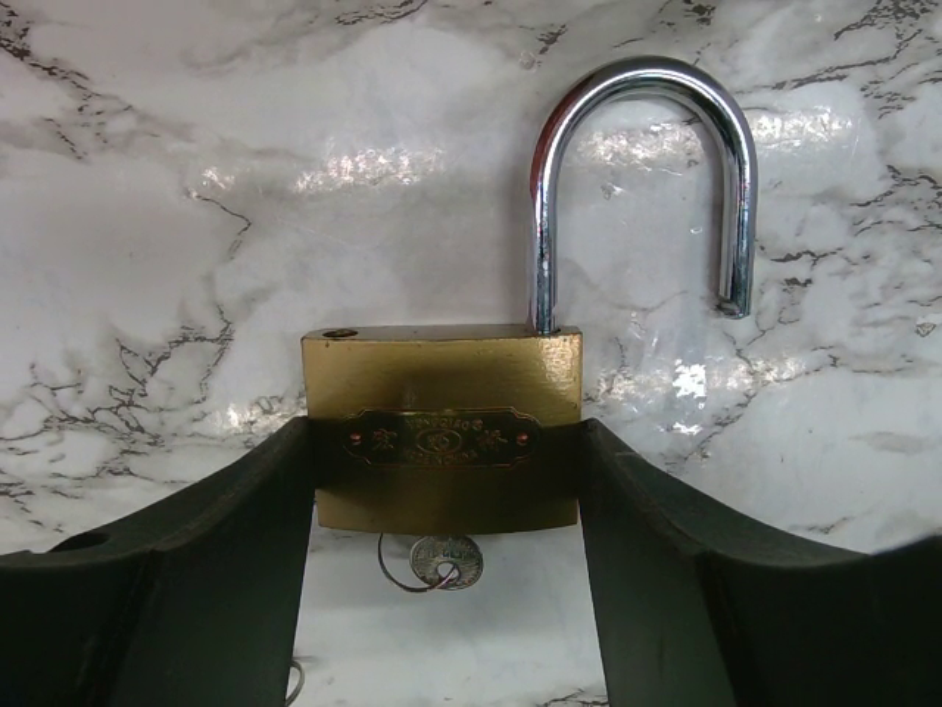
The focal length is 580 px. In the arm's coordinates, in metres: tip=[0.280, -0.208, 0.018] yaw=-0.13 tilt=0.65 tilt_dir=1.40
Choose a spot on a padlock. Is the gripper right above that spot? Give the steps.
Padlock: at (436, 411)
Where the gripper would land: (450, 433)
Gap right in the image ≈ -0.003 m
Gap up in the image ≈ 0.011 m
Image right, in the arm's axes = (cos(yaw), sin(yaw)) = (cos(-0.13), sin(-0.13)) = (0.992, -0.130)
Image up, in the arm's axes = (-sin(yaw), cos(yaw)) = (0.130, 0.992)
Move = gap right * image right + gap up * image up = -0.003 * (0.992, -0.130) + 0.011 * (0.130, 0.992) = (-0.002, 0.011) m
Target = tip + move = (0.280, -0.208) + (-0.002, 0.011) = (0.278, -0.197) m
Length of the move = sqrt((-0.002)^2 + 0.011^2) = 0.011 m
Lined up (within 0.02 m)? 0.011 < 0.02, so yes
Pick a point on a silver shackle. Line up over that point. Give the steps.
Silver shackle: at (666, 77)
Where the gripper would land: (450, 433)
Gap right in the image ≈ 0.049 m
Gap up in the image ≈ 0.085 m
Image right, in the arm's axes = (cos(yaw), sin(yaw)) = (cos(-0.13), sin(-0.13)) = (0.992, -0.130)
Image up, in the arm's axes = (-sin(yaw), cos(yaw)) = (0.130, 0.992)
Move = gap right * image right + gap up * image up = 0.049 * (0.992, -0.130) + 0.085 * (0.130, 0.992) = (0.060, 0.078) m
Target = tip + move = (0.280, -0.208) + (0.060, 0.078) = (0.340, -0.130) m
Length of the move = sqrt(0.060^2 + 0.078^2) = 0.098 m
Lined up before the move (within 0.02 m)? 0.098 >= 0.02, so no
